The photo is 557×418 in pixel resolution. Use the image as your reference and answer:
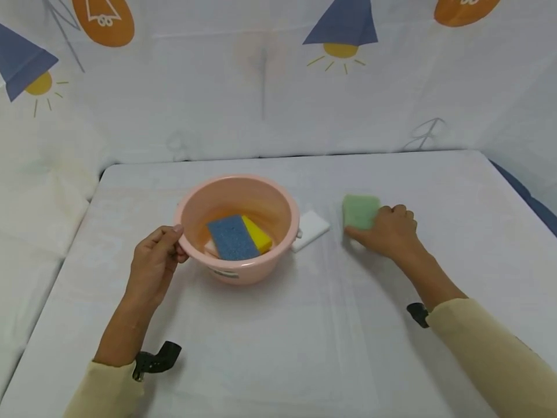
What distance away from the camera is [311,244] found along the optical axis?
1.868ft

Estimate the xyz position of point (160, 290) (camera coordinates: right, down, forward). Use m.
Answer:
(-0.171, 0.132, 0.365)

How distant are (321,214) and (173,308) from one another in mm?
378

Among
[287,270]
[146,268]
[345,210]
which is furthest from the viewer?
[345,210]

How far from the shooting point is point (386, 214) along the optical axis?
51.8cm

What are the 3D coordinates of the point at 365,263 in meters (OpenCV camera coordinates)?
(0.167, 0.118, 0.548)

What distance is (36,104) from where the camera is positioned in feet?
1.417

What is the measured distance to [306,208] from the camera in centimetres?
60.2

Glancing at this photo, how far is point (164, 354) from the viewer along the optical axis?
0.349m

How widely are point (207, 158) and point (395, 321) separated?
23.16 inches

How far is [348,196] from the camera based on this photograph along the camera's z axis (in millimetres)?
610

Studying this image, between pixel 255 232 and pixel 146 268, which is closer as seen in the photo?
pixel 146 268

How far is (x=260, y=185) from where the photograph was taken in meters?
0.509

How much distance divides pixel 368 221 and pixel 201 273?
1.136ft

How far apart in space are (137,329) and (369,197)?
1.666ft

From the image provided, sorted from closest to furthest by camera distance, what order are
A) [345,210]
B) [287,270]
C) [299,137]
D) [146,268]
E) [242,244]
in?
1. [146,268]
2. [242,244]
3. [287,270]
4. [345,210]
5. [299,137]

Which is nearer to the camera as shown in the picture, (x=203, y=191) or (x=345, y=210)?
(x=203, y=191)

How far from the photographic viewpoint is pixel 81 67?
48.0 cm

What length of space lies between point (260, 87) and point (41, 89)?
42.1 centimetres

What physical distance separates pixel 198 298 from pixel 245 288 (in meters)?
0.090

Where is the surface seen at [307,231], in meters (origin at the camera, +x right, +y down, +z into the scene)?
(0.058, 0.052, 0.561)

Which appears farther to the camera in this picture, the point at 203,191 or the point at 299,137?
the point at 299,137

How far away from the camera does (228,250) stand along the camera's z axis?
0.453m
